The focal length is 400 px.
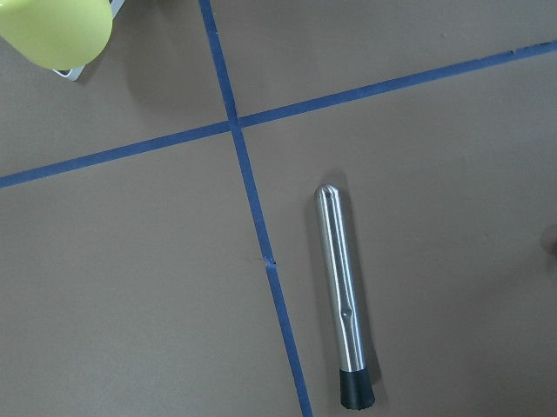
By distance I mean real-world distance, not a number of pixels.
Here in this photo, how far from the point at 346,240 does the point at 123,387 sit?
26.2cm

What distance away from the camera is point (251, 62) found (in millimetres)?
374

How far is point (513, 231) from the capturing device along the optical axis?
386 millimetres

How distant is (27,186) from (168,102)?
0.156 m

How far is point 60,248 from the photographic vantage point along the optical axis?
1.270ft

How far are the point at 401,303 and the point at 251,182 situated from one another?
18.6cm

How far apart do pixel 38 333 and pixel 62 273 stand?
0.065 meters

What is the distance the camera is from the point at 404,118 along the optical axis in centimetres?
37.8

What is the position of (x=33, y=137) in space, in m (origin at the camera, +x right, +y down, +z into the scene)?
(-0.230, -0.069, 0.379)

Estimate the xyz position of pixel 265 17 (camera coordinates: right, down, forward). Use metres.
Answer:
(-0.012, -0.177, 0.371)

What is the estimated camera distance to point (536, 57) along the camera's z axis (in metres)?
0.374

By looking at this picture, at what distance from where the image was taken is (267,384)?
15.66 inches

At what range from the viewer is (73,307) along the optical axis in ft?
1.285

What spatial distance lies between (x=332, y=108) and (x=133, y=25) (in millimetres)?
198

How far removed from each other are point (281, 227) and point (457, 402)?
247 millimetres

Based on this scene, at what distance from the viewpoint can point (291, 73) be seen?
1.230ft

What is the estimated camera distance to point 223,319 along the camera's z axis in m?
0.393

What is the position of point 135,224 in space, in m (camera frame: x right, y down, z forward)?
(-0.137, 0.013, 0.386)
